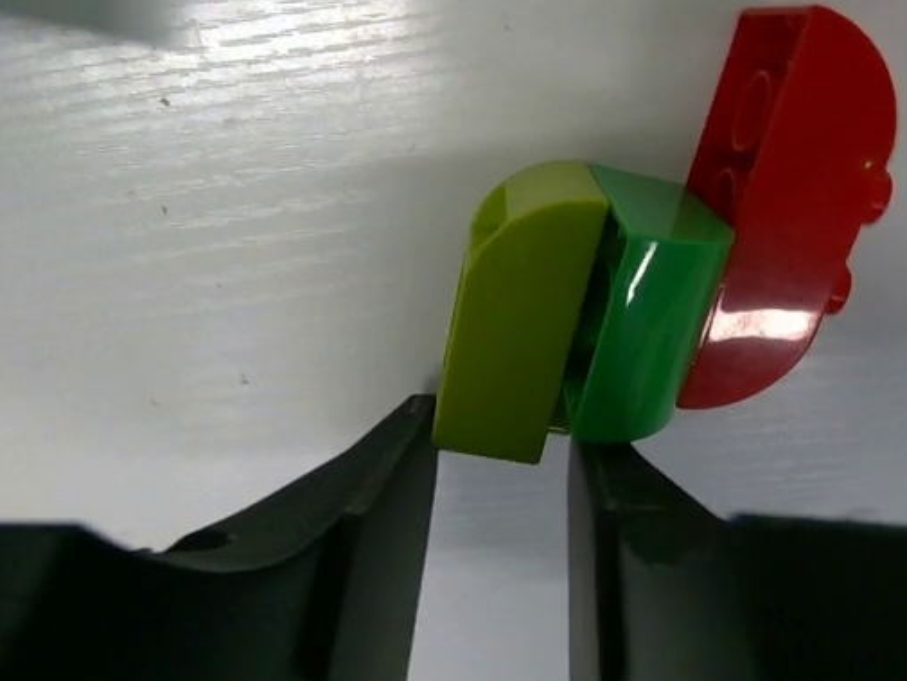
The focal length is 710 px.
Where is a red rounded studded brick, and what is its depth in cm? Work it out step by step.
Position in the image: (785, 207)
Opposite edges: (774, 381), (804, 7)
Apparent size = sqrt((804 - 774)^2 + (381 - 7)^2) = 375 px
Physical size ≈ 5.8 cm
Distance = focal length * physical size / apparent size = 710 * 5.8 / 375 = 11.0 cm
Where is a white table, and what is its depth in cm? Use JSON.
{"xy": [209, 169], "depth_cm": 13.1}
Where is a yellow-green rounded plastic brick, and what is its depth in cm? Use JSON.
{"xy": [518, 309], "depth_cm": 10.8}
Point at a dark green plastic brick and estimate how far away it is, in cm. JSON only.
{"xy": [651, 322], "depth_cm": 10.1}
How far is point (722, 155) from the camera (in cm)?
11.9
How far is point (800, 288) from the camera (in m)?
0.11
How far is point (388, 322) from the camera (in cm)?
14.5
